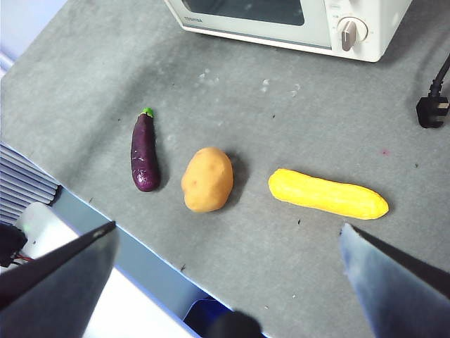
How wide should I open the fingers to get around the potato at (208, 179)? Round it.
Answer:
About 7cm
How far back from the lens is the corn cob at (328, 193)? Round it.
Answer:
About 35cm
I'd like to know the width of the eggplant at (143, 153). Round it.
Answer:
About 4cm
